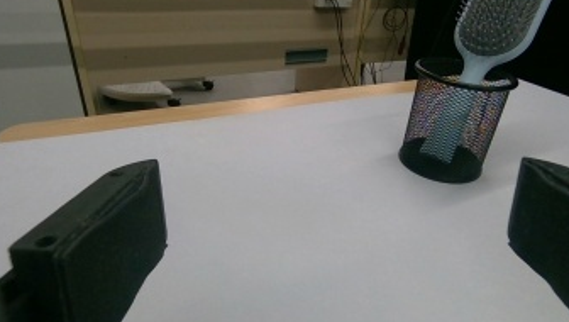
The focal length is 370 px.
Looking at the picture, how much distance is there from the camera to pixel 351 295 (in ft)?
0.743

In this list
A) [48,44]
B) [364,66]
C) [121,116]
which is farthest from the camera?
[364,66]

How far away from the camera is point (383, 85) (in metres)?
0.652

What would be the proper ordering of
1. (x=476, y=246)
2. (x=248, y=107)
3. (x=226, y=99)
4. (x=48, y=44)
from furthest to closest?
(x=226, y=99) → (x=48, y=44) → (x=248, y=107) → (x=476, y=246)

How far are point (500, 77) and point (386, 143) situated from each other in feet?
0.426

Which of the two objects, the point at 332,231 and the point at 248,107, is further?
the point at 248,107

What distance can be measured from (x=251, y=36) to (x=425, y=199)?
1.313m

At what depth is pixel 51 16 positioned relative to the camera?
1.157 metres

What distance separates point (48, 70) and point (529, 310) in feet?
4.651

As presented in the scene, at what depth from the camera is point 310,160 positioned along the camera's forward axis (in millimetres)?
370

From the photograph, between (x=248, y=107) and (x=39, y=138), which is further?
(x=248, y=107)

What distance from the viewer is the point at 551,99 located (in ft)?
1.875

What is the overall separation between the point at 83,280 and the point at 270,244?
0.205 metres

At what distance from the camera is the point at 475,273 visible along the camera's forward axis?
0.246 metres

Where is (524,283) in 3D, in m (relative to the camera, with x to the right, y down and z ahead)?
(0.159, 0.082, 0.239)

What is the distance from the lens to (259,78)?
2466 millimetres

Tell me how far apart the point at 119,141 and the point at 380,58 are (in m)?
1.620

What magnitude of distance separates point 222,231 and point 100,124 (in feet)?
0.889

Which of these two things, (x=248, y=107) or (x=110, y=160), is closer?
(x=110, y=160)

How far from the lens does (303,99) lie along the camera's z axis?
1.861 feet

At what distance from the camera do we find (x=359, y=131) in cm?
43.4

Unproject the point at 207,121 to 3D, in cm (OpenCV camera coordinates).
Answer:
(-9.1, -4.7, 43.7)

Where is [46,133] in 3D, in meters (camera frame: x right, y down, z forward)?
(-0.274, -0.032, 0.429)
